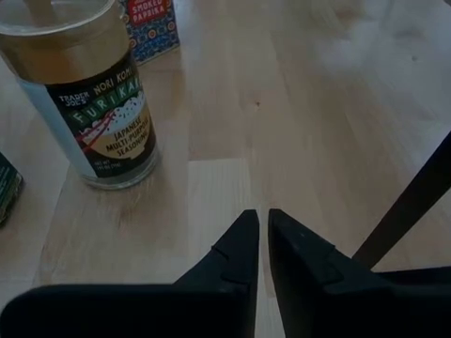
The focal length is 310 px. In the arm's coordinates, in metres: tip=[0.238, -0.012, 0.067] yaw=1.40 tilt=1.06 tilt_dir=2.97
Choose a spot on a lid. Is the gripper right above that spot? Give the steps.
Lid: pixel (23, 18)
Spot straight below the gripper: (249, 296)
Gap right in the image ~ -0.109 m
Gap up in the image ~ 0.087 m
Image right, in the arm's axes = (cos(yaw), sin(yaw)) = (cos(1.40), sin(1.40)) = (0.170, 0.985)
Image up, in the arm's axes = (-sin(yaw), cos(yaw)) = (-0.985, 0.170)
Move = gap right * image right + gap up * image up = -0.109 * (0.170, 0.985) + 0.087 * (-0.985, 0.170) = (-0.104, -0.093) m
Target = tip + move = (0.238, -0.012) + (-0.104, -0.093) = (0.134, -0.105) m
Distance to move = sqrt((-0.104)**2 + (-0.093)**2) = 0.140 m
Lined up (within 0.02 m)? 0.140 >= 0.02, so no
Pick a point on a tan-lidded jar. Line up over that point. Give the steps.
Tan-lidded jar: pixel (58, 38)
Spot straight below the gripper: (249, 296)
Gap right in the image ~ -0.086 m
Gap up in the image ~ 0.070 m
Image right, in the arm's axes = (cos(yaw), sin(yaw)) = (cos(1.40), sin(1.40)) = (0.170, 0.985)
Image up, in the arm's axes = (-sin(yaw), cos(yaw)) = (-0.985, 0.170)
Move = gap right * image right + gap up * image up = -0.086 * (0.170, 0.985) + 0.070 * (-0.985, 0.170) = (-0.084, -0.073) m
Target = tip + move = (0.238, -0.012) + (-0.084, -0.073) = (0.154, -0.085) m
Distance to move = sqrt((-0.084)**2 + (-0.073)**2) = 0.111 m
Lined up before the move (within 0.02 m)? 0.111 >= 0.02, so no
